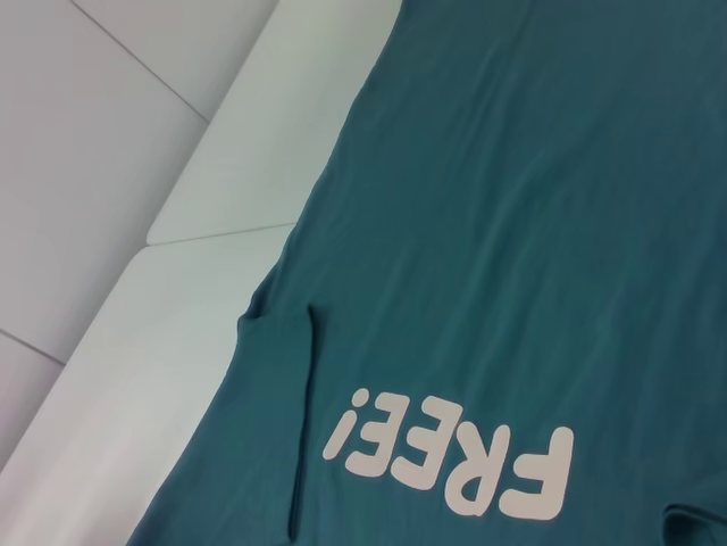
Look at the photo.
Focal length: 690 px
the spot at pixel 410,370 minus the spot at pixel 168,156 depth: -19.3 inches
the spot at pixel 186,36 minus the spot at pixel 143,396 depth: 11.4 inches
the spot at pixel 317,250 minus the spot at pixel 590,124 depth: 5.3 inches
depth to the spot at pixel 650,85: 17.2 inches
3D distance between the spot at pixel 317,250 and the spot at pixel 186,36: 20.1 inches
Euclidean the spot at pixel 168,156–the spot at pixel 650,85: 26.2 inches
